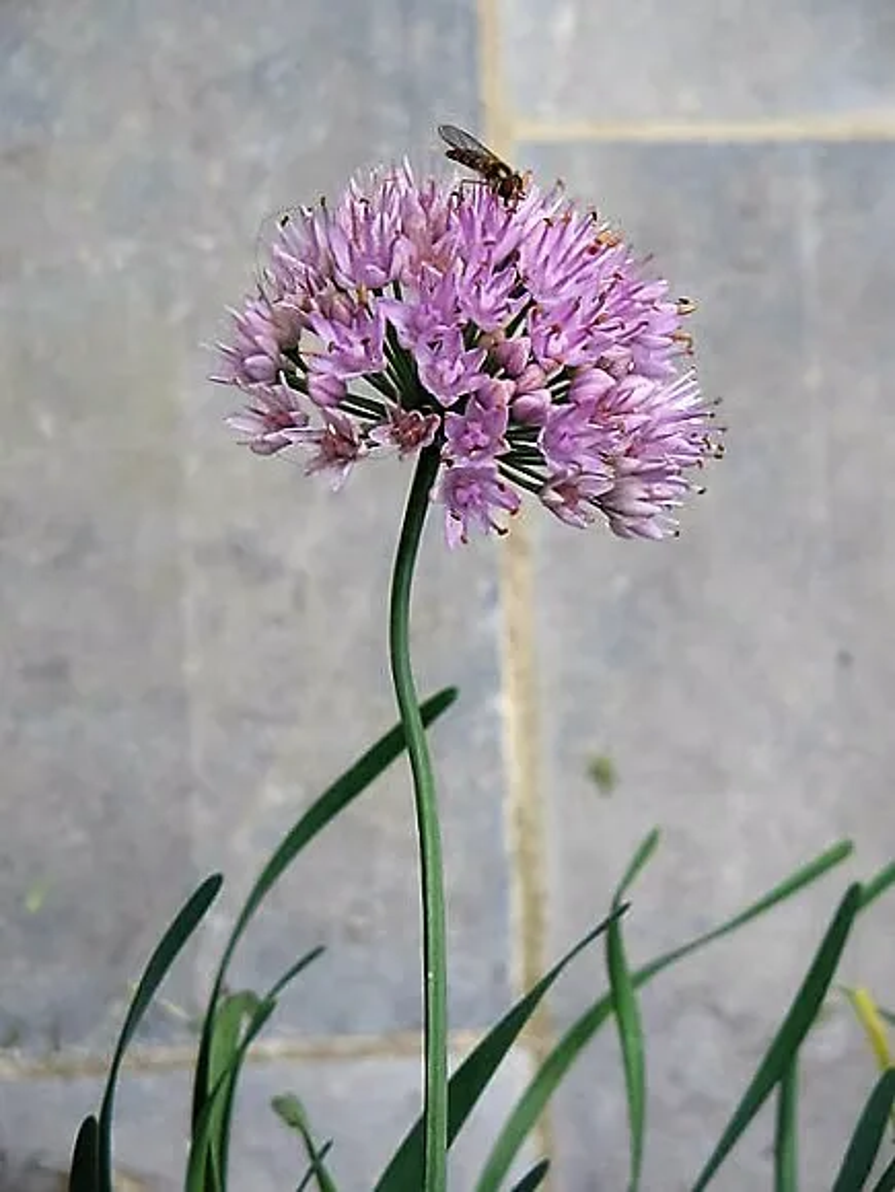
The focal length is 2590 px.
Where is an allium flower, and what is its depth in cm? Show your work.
Position in the image: (474, 355)
Edges: (260, 289), (712, 429)
Apparent size = √((712 − 260)² + (429 − 289)²) = 473 px
True size ≈ 4.1 cm
Depth = focal length × true size / apparent size = 2590 × 4.1 / 473 = 22.5 cm
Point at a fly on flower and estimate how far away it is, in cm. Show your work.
Position in the image: (482, 163)
Edges: (439, 124), (521, 196)
Apparent size = √((521 − 439)² + (196 − 124)²) = 109 px
True size ≈ 1.0 cm
Depth = focal length × true size / apparent size = 2590 × 1.0 / 109 = 23.8 cm
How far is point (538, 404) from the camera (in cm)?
22.0
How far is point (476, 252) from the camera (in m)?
0.221
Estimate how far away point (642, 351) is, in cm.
22.9
